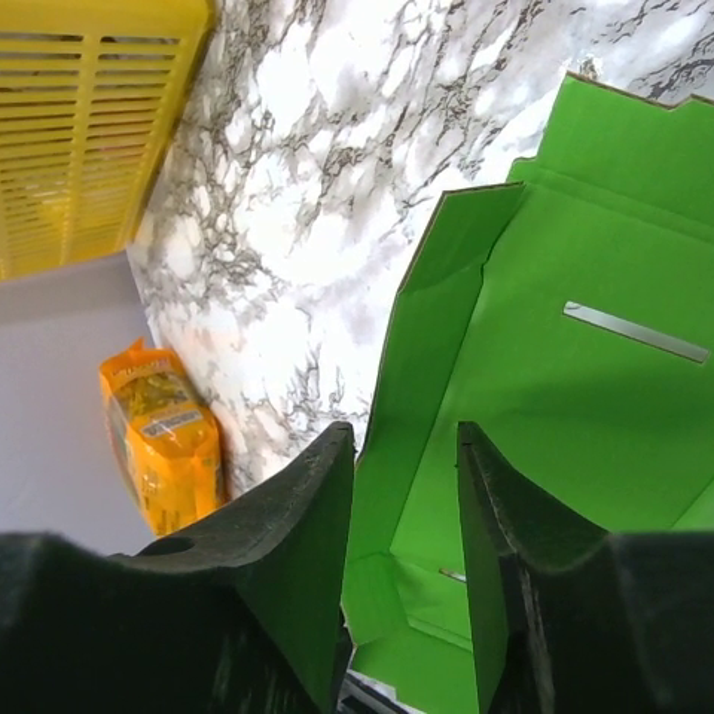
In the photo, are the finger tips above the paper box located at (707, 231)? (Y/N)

N.

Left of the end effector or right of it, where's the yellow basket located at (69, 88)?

Left.

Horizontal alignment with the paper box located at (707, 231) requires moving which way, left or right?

Right.

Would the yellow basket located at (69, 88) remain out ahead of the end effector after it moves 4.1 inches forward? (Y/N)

Y.

